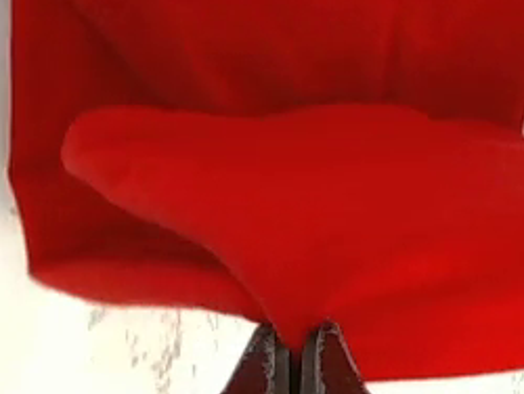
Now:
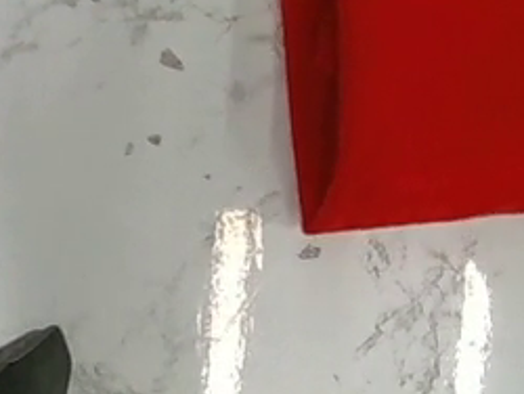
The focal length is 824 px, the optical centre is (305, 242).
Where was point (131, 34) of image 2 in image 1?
out of view
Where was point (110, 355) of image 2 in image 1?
out of view
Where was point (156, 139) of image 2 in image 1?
out of view
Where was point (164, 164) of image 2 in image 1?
out of view
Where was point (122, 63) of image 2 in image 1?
out of view
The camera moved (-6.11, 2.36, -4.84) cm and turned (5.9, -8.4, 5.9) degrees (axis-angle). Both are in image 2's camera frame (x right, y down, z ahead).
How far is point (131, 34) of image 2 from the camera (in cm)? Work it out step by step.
Same point in image 1: out of view, so can't triangulate
Estimated depth ≈ 33.5 cm
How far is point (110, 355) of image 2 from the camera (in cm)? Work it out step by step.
Same point in image 1: out of view, so can't triangulate
Estimated depth ≈ 34.6 cm
